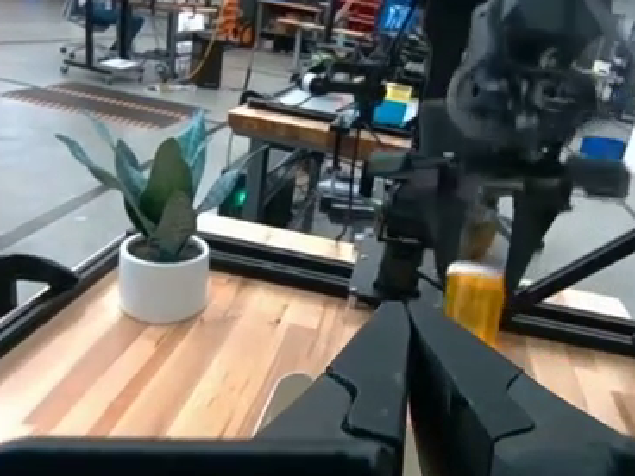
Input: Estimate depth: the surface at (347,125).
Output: 69.7 inches.
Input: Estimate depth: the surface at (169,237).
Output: 24.4 inches.
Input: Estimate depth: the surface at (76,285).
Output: 26.2 inches.
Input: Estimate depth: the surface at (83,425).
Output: 19.2 inches.
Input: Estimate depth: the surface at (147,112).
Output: 193.5 inches.
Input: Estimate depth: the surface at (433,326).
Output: 3.5 inches.
